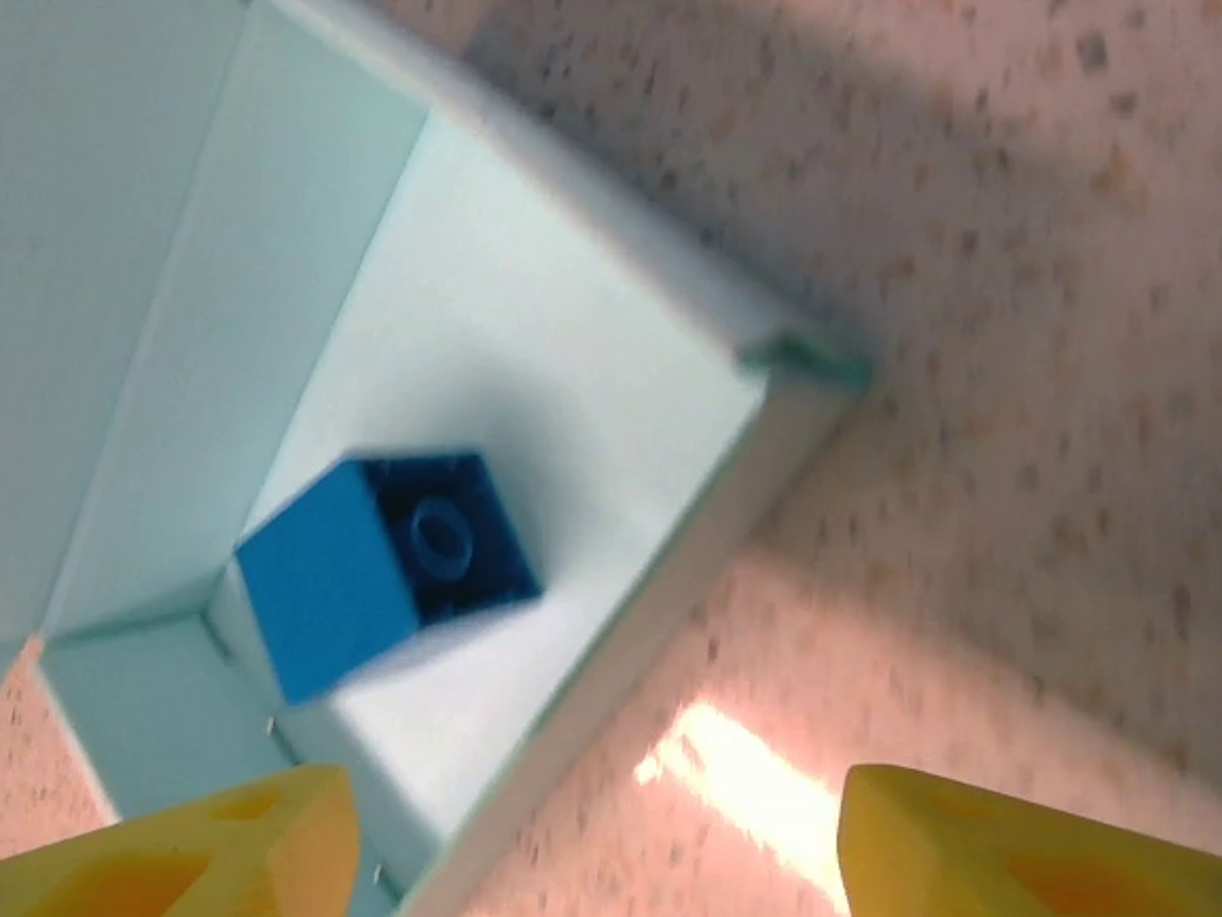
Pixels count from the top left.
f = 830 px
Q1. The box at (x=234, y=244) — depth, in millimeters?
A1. 151 mm

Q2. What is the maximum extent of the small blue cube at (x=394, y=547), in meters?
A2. 0.047 m

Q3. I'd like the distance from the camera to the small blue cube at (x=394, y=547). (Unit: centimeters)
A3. 13.2 cm

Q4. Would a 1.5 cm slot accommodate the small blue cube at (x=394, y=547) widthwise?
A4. No

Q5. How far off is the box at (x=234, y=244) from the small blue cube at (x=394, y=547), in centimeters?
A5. 6.7 cm

